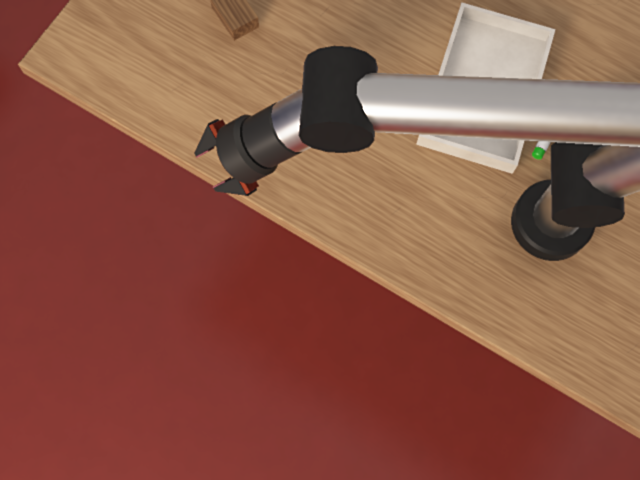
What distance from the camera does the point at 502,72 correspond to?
1181mm

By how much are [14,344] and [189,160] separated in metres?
1.026

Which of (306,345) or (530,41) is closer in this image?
(530,41)

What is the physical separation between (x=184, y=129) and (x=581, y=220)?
541 millimetres

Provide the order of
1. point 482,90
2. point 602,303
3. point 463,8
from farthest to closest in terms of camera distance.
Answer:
point 463,8
point 602,303
point 482,90

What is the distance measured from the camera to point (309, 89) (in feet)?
2.851

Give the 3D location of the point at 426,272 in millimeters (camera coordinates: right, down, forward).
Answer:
(140, 43, 1097)

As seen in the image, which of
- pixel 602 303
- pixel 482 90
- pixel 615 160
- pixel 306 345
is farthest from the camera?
pixel 306 345

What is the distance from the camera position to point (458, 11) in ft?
3.980

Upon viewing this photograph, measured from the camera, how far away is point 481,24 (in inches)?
47.39

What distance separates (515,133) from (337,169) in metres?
0.351

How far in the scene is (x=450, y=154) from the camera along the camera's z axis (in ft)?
3.759

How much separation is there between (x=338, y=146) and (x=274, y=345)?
1112 millimetres

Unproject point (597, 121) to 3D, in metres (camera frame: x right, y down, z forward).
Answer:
(0.267, -0.114, 0.801)

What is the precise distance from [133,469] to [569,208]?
50.60 inches

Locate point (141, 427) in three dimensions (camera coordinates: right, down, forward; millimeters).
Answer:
(-405, 425, 1890)

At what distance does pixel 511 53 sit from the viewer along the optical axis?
119.0 cm

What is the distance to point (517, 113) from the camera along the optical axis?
2.683ft

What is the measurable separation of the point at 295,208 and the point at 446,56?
30.1cm

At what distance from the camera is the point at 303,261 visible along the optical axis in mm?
2009

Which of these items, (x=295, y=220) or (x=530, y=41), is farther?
(x=530, y=41)

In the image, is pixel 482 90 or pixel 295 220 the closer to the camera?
pixel 482 90

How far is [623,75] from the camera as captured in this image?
1185 mm
